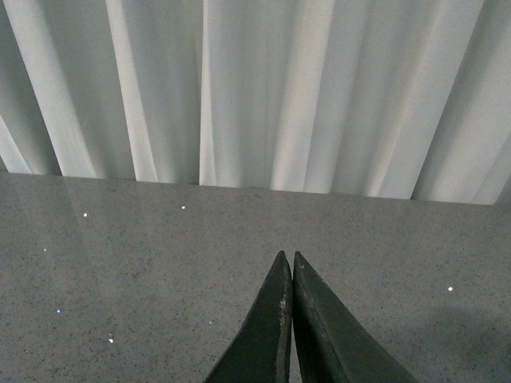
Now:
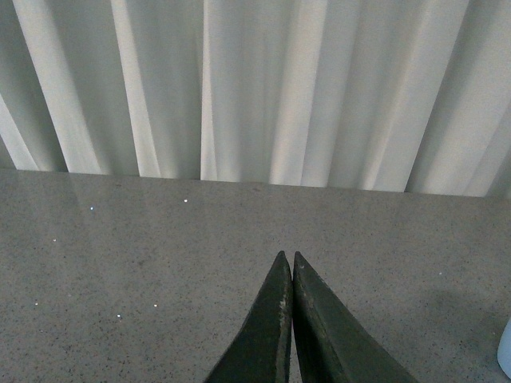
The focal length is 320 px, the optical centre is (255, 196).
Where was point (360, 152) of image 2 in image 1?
[365, 157]
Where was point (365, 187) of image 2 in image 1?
[370, 193]
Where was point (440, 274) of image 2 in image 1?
[450, 289]
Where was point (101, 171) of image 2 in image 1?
[95, 175]
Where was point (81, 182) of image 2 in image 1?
[75, 186]
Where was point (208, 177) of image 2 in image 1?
[207, 182]
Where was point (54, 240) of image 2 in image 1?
[45, 250]
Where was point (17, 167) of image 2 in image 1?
[9, 170]
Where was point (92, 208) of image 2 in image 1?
[85, 215]
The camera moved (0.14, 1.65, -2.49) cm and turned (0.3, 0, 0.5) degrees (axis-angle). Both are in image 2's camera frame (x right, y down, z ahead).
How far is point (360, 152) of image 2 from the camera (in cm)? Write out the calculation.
Match in image 1: (365, 157)
Lens distortion: small
Without the rotation = (365, 157) rotated by (-0.3, 0, -0.5) degrees = (365, 158)
Parallax in y = 158 - 152 = 6 px, too small to triangulate
Depth by eye ≈ 65.6 cm
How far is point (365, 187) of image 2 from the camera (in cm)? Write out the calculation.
Match in image 1: (370, 193)
Lens distortion: small
Without the rotation = (370, 193) rotated by (-0.3, 0, -0.5) degrees = (370, 194)
Parallax in y = 194 - 187 = 7 px, too small to triangulate
Depth by eye ≈ 68.9 cm
